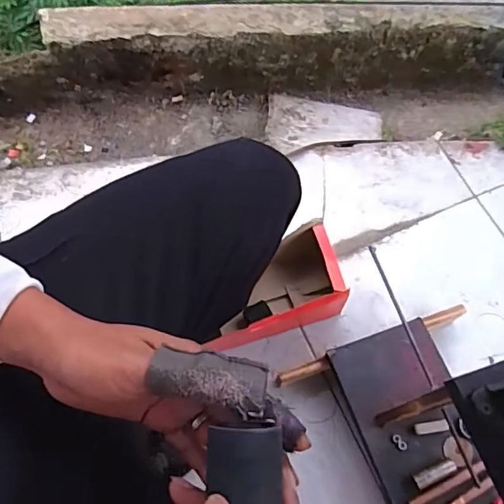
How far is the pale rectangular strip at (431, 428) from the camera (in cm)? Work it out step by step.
Edge pixels: (414, 430), (448, 424)
Physical size ≈ 4.6 cm
Size in the image = √((448 - 414)² + (430 - 424)²) = 35 px
Focal length ≈ 480 px
Depth = focal length × physical size / size in the image = 480 × 4.6 / 35 = 63.1 cm
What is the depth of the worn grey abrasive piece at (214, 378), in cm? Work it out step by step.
Edge pixels: (149, 363), (266, 394)
Physical size ≈ 7.2 cm
Size in the image = √((266 - 149)² + (394 - 363)²) = 121 px
Depth = focal length × physical size / size in the image = 480 × 7.2 / 121 = 28.6 cm
